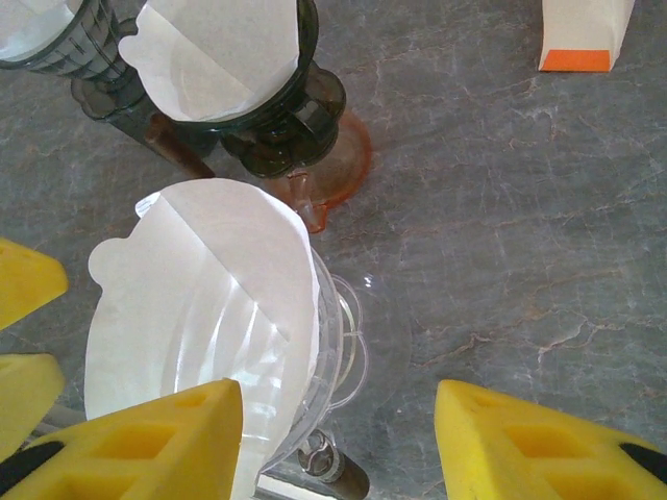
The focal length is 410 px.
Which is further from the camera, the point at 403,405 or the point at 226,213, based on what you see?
the point at 403,405

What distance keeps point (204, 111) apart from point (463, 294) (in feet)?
0.74

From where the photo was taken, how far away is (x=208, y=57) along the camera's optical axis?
8.90 inches

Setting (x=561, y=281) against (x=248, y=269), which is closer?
(x=248, y=269)

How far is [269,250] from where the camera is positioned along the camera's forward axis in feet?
0.55

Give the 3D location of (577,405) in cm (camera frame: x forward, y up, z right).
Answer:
(28.0, -11.1, 16.7)

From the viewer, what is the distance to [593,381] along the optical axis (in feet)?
0.92

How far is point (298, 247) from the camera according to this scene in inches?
6.09

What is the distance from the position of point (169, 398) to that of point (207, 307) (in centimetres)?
10.3

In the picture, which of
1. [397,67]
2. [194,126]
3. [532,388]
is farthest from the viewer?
[397,67]

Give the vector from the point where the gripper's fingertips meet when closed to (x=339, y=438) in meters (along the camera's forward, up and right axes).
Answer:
(0.228, -0.117, 0.001)

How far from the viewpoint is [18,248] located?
176 millimetres

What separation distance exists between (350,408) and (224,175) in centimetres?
25.2

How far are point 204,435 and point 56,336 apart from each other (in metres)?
0.46

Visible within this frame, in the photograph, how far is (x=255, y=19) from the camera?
21.6 cm

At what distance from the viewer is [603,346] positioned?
284mm

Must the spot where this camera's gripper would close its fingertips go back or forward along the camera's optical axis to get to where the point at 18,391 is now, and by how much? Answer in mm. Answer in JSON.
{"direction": "forward", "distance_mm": 20}

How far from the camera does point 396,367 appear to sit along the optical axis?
0.32 m

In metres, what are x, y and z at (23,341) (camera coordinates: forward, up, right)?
(0.439, -0.103, -0.342)

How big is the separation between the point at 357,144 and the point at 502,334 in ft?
0.66

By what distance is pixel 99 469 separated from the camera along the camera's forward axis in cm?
5.8

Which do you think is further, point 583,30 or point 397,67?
point 397,67

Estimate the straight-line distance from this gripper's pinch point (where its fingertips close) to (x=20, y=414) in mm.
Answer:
93

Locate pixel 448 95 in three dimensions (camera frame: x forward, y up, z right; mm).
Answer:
(360, 134, 98)

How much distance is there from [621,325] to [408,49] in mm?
293

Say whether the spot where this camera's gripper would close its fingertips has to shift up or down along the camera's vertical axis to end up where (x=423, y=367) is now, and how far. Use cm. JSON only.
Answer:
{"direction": "down", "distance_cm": 5.8}

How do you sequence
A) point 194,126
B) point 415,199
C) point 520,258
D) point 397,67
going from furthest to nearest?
point 397,67 → point 415,199 → point 520,258 → point 194,126
